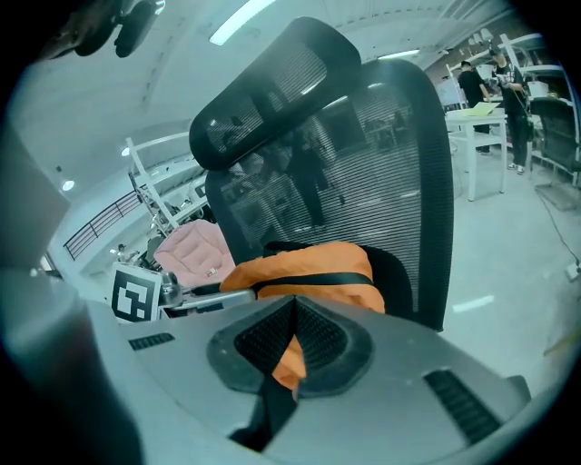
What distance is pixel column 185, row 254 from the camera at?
43.3 inches

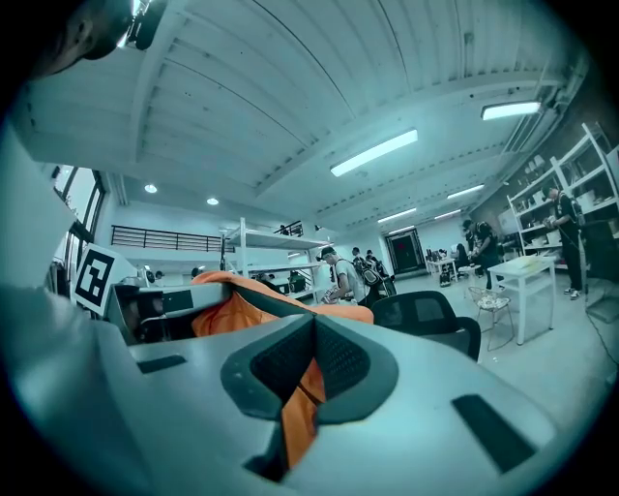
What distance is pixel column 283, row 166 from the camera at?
83.4 inches

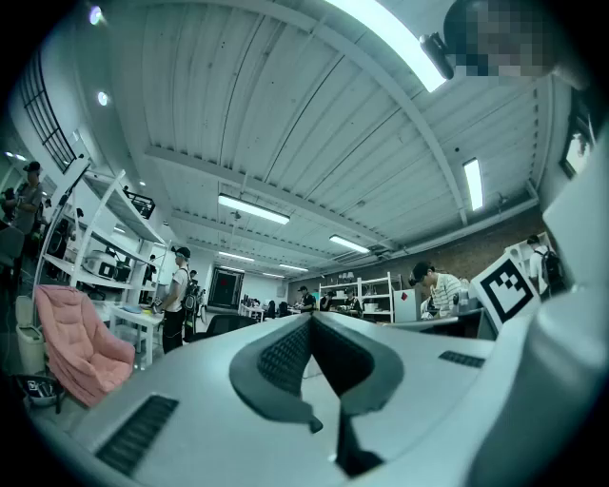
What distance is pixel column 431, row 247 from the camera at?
120.3 inches

